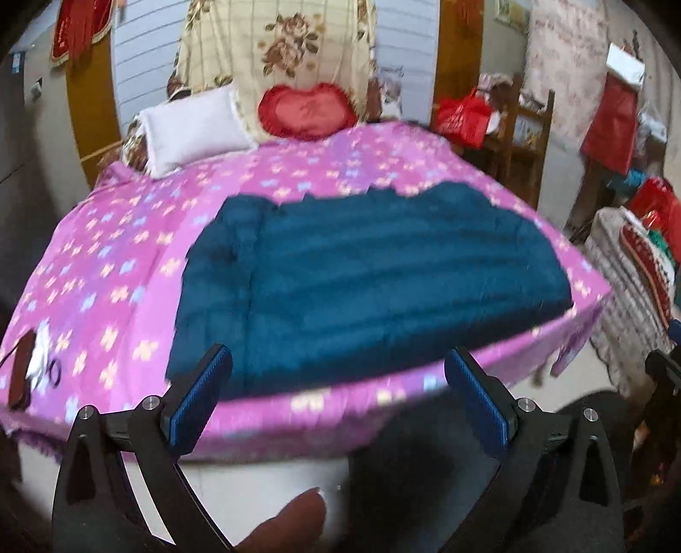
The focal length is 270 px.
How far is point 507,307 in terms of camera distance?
0.257m

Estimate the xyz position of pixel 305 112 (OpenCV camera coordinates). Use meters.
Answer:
(-0.156, -0.746, 1.033)

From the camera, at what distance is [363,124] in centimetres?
111.8

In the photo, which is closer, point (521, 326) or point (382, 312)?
point (382, 312)

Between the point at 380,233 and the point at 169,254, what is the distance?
37.5cm

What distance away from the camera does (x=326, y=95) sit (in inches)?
42.01

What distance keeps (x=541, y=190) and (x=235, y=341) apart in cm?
180.0

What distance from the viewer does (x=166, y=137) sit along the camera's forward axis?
0.729m

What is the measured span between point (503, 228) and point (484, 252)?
0.115m

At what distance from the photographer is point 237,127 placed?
2.843ft

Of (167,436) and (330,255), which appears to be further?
(330,255)

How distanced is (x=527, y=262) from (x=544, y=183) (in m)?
1.456

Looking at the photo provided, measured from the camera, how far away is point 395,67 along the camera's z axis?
1087mm

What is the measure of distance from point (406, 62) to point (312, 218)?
137.8 cm

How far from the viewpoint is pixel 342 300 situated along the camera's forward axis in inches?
9.71

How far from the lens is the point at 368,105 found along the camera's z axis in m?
1.066

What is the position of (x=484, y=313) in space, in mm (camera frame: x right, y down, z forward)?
(151, 39, 249)

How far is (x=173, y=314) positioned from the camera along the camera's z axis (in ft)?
1.035

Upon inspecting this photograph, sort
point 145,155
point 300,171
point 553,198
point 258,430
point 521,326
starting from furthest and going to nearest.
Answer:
point 553,198, point 145,155, point 300,171, point 521,326, point 258,430

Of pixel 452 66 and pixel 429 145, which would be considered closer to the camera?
pixel 429 145

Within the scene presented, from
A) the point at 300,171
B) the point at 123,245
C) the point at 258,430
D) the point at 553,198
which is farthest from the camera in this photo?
the point at 553,198

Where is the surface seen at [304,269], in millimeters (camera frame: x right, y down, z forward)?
(-39, -8, 280)

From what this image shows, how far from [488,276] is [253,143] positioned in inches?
38.02
